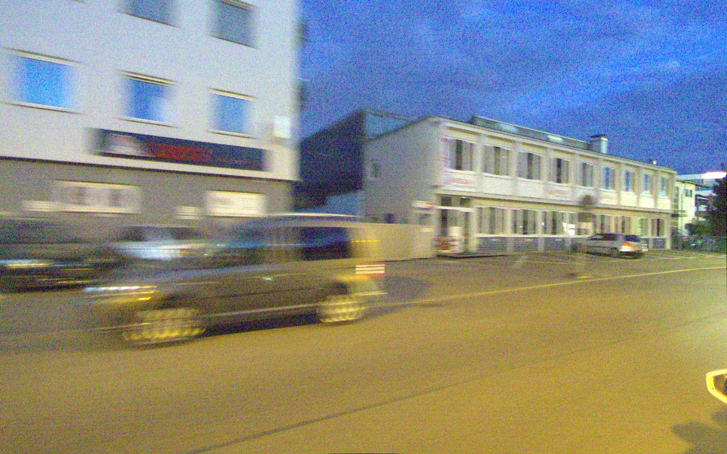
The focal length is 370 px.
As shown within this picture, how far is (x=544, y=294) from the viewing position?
965cm

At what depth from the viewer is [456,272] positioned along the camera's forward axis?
1308cm

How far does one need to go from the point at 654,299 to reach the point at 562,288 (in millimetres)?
2184

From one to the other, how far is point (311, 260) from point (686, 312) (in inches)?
294

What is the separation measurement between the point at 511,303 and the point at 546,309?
85 cm

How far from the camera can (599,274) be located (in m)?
14.2

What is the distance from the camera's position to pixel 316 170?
31.5 meters

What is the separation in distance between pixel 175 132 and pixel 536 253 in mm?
19402

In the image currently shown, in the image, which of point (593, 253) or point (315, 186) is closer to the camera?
point (593, 253)

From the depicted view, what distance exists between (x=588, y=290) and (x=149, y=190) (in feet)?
46.1

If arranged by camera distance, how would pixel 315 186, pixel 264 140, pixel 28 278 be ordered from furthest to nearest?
pixel 315 186
pixel 264 140
pixel 28 278

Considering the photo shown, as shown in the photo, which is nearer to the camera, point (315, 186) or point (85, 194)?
point (85, 194)

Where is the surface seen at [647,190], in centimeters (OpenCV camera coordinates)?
(2384, -320, 3164)

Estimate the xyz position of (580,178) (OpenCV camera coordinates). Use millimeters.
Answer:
(14795, -3421, 25741)

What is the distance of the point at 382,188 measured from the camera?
22833mm

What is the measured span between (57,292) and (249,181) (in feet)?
25.1

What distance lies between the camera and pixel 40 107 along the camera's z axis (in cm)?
1096

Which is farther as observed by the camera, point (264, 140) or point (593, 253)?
point (593, 253)

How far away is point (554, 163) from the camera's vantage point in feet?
79.4

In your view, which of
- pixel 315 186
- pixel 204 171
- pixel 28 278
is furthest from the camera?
pixel 315 186

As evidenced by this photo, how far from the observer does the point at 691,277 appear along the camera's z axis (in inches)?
531

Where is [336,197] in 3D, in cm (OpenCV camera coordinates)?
(-225, -232, 2800)

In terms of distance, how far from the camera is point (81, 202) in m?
11.8
